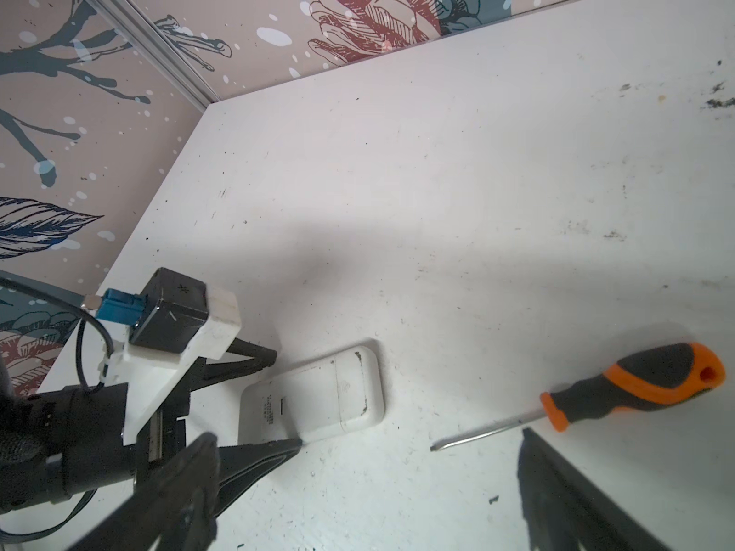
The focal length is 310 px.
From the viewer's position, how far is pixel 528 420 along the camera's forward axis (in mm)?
186

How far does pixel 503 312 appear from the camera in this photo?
0.709 feet

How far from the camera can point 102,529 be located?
0.201 feet

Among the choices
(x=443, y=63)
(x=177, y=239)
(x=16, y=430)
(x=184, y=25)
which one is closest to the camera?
(x=16, y=430)

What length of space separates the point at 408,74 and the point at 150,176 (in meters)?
0.575

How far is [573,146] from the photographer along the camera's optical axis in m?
0.240

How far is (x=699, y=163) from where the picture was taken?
0.643 feet

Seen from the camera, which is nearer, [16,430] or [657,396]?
[657,396]

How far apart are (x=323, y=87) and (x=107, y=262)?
1.735 feet

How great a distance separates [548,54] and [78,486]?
0.470 meters

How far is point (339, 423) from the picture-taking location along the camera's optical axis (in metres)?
0.226

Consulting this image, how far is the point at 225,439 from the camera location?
28.7 cm

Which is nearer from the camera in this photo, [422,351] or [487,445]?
[487,445]

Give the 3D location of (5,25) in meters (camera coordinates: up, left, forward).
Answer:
(0.355, 0.551, 0.468)

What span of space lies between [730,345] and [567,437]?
3.64 inches

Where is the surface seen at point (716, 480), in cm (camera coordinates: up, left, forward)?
(-9.0, -16.2, 14.4)

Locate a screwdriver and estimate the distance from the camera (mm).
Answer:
(636, 381), 153 mm

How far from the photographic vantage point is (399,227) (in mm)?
287
